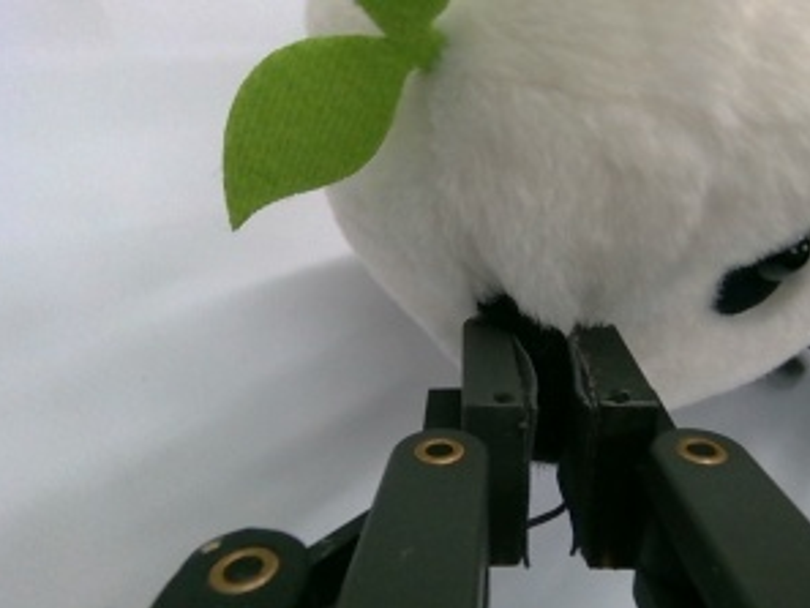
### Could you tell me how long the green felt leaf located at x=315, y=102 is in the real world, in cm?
3.3 cm

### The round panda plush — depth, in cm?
10.2 cm

